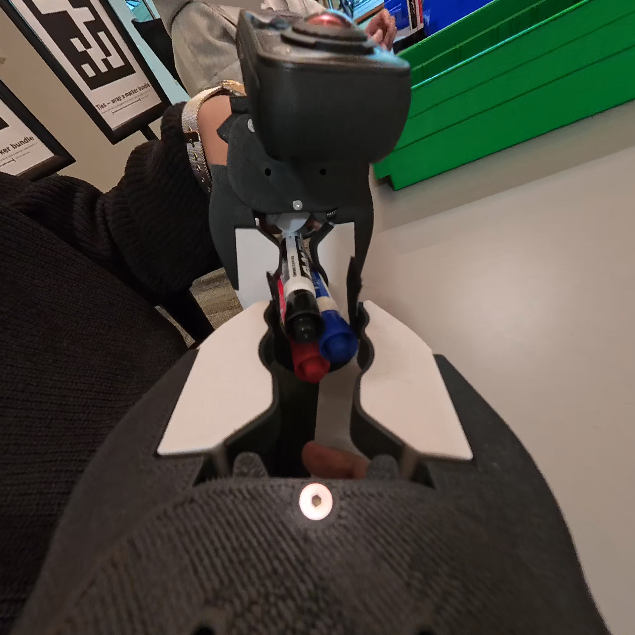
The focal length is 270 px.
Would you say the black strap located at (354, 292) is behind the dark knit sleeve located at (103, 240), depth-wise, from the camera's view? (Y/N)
N

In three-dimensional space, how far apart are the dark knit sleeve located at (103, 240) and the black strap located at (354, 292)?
30.2 cm

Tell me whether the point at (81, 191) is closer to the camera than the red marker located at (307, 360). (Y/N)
N

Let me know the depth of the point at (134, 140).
254.9 cm

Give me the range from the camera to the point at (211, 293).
193.3 cm

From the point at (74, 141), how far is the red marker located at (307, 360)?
331.4 cm

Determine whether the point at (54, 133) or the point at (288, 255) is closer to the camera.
The point at (288, 255)

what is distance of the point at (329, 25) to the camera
6.9 cm

